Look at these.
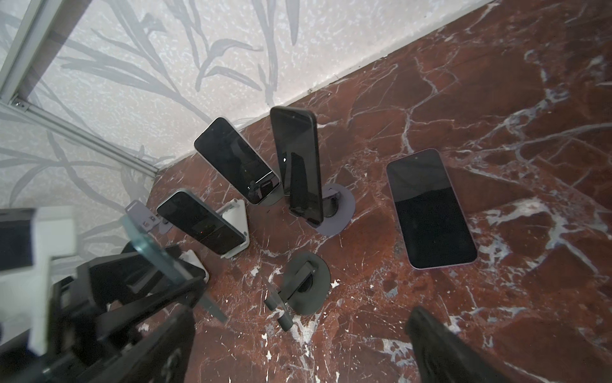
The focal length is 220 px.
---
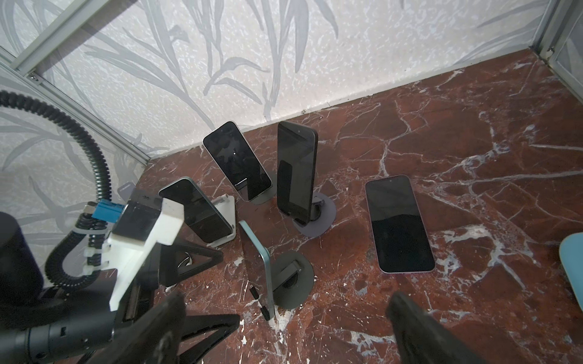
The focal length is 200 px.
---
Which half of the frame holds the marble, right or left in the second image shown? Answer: Right
